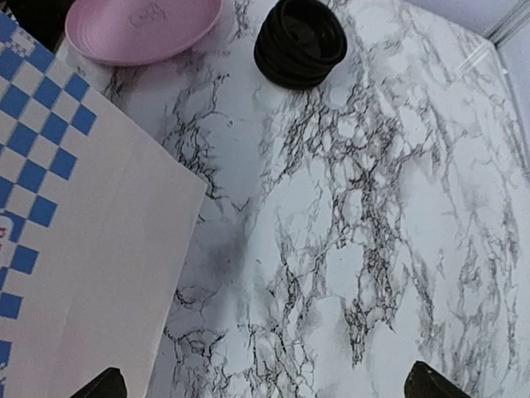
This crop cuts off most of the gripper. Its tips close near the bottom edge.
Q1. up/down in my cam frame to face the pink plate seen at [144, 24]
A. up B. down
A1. A

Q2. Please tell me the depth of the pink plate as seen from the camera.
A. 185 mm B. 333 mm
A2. B

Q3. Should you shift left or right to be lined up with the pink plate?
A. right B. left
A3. B

